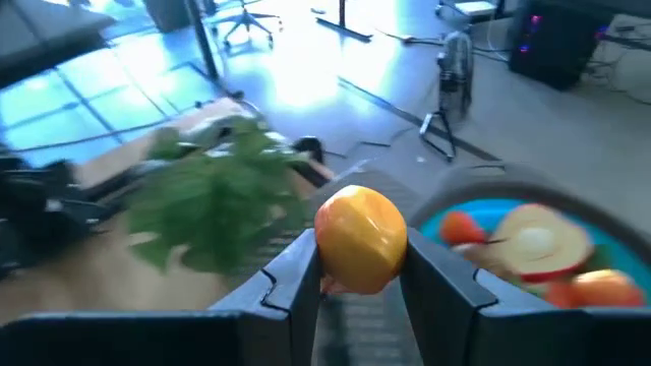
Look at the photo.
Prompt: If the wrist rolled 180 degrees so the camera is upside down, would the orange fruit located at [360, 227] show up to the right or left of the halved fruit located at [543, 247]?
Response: right

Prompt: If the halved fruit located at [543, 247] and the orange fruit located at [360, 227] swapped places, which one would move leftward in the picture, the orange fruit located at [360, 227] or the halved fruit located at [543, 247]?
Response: the halved fruit

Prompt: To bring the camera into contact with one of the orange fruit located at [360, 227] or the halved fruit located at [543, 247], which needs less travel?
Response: the orange fruit

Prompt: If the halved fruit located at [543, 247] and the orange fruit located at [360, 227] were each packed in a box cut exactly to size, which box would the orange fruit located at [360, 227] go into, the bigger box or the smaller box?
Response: the smaller box

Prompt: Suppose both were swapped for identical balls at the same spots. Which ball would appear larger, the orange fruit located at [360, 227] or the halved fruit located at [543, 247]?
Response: the orange fruit

